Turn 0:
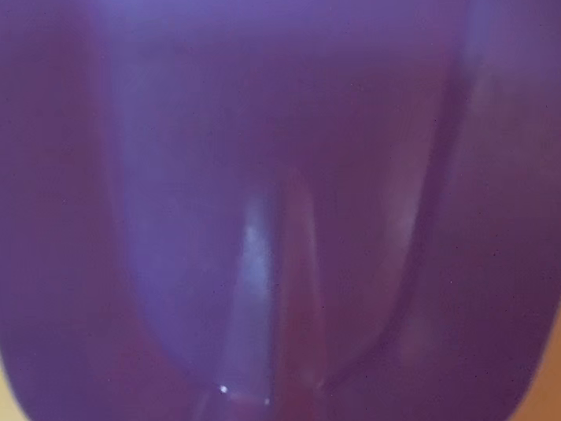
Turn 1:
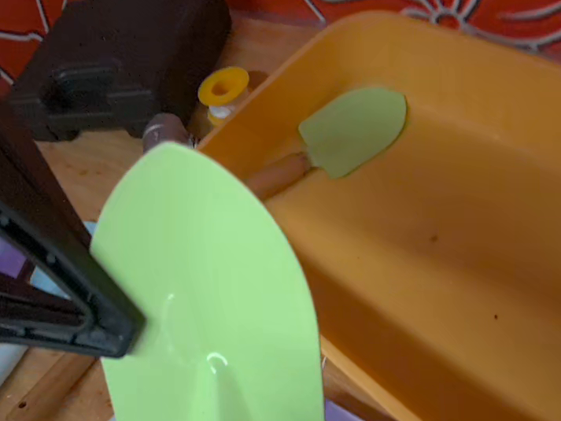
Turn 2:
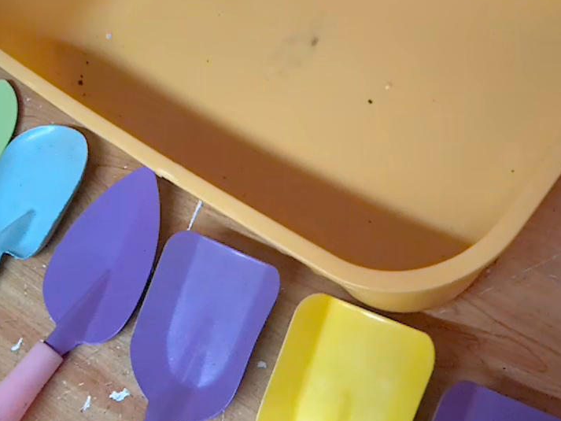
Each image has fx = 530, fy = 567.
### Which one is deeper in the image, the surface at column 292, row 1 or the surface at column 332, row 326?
The surface at column 292, row 1

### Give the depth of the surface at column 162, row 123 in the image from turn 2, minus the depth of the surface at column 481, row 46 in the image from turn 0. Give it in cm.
27.8cm

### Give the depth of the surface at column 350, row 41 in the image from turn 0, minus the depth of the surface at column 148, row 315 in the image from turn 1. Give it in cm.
-8.9cm

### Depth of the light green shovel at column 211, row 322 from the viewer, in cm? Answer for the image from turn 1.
About 15.5cm

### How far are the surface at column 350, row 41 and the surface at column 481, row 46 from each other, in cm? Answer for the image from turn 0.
About 1.9cm

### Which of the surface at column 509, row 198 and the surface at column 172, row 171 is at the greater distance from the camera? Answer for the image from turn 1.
The surface at column 509, row 198

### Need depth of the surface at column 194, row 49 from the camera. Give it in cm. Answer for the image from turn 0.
About 7.1cm

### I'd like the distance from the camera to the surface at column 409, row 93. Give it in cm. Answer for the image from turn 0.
About 7.8cm

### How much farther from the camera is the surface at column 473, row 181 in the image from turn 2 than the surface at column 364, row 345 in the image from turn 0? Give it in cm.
20.1cm

